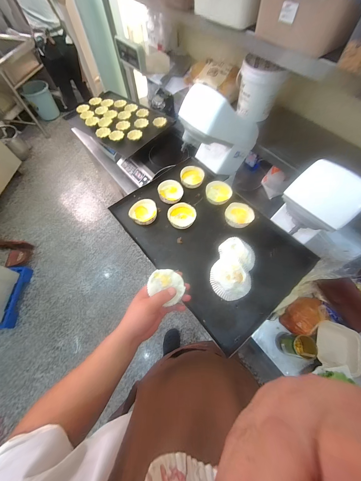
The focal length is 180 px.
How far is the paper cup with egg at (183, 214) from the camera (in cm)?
63.9
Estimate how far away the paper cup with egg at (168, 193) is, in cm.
68.2
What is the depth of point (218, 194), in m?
0.658
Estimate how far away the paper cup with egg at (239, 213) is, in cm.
62.4
